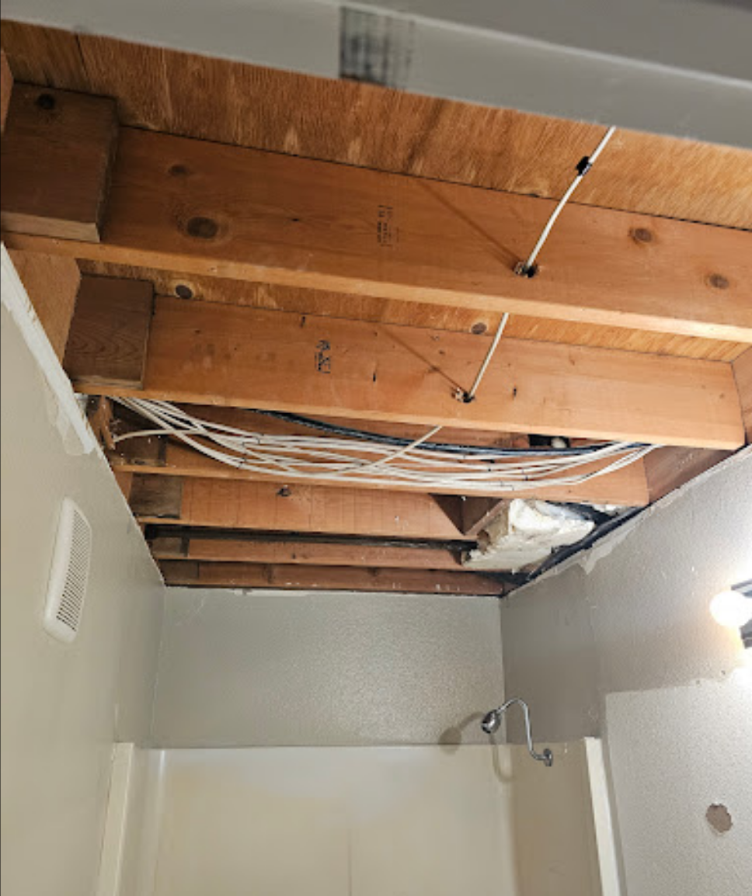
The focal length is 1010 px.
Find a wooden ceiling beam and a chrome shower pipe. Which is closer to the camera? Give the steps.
Wooden ceiling beam: pixel (429, 376), depth ≈ 220.2 cm
Chrome shower pipe: pixel (496, 722), depth ≈ 346.4 cm
Compare the depths: 220.2 < 346.4
Closer to the camera: wooden ceiling beam
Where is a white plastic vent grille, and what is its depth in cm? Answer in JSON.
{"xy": [69, 574], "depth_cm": 200.6}
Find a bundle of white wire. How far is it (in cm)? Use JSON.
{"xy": [374, 456], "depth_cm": 251.4}
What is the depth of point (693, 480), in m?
2.487
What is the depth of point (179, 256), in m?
1.763
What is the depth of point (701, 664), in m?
2.387
